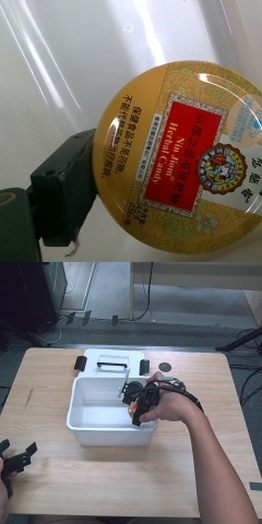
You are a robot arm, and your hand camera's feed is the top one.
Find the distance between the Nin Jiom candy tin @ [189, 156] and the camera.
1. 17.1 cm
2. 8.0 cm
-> 2
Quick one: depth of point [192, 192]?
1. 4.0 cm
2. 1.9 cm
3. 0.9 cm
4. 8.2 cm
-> 4
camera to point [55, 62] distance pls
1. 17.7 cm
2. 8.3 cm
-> 1
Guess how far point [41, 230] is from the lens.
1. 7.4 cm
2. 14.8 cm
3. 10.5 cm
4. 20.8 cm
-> 1
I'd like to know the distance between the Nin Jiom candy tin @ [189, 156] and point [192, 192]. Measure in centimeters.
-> 1.3 cm.
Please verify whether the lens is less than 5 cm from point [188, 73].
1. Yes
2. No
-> 2
